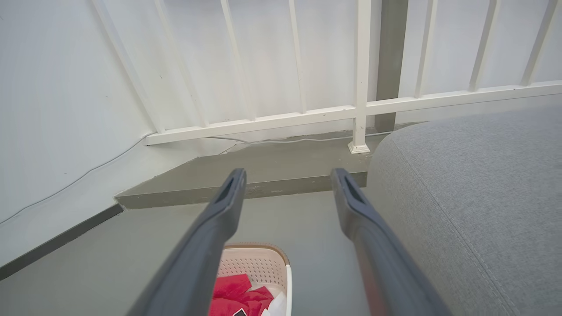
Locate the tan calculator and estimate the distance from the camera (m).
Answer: tan calculator not found
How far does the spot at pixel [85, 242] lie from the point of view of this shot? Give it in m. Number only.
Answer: 0.783
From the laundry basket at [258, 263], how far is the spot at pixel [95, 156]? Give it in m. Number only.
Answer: 0.743
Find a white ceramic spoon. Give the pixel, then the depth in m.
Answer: not found
